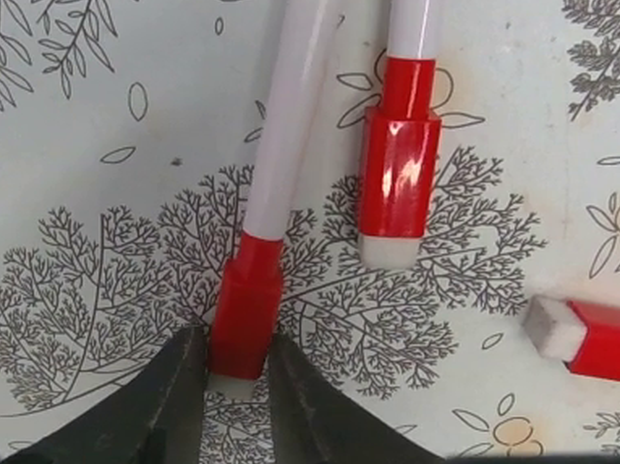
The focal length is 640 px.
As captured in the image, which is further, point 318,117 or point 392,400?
point 392,400

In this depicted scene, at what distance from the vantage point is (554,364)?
0.154m

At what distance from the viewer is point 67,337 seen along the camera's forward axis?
0.147 metres

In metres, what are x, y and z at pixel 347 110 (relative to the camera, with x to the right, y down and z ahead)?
(0.007, -0.024, 0.128)

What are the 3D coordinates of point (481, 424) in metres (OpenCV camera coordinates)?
(0.043, 0.048, 0.161)

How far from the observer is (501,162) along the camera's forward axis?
0.134 m

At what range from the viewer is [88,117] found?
12.7 cm

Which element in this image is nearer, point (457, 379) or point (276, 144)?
point (276, 144)

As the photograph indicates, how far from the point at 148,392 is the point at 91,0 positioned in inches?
2.90

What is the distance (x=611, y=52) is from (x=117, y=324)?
0.117m

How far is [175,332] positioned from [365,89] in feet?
0.228

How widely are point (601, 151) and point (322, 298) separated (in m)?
0.064

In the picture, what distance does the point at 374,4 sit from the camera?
0.396ft

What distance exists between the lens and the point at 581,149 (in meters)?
0.133

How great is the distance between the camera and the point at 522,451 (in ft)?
0.540

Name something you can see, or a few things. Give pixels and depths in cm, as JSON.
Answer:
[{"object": "white pen", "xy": [303, 52], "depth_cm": 11.8}]

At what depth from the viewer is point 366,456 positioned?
0.076 meters
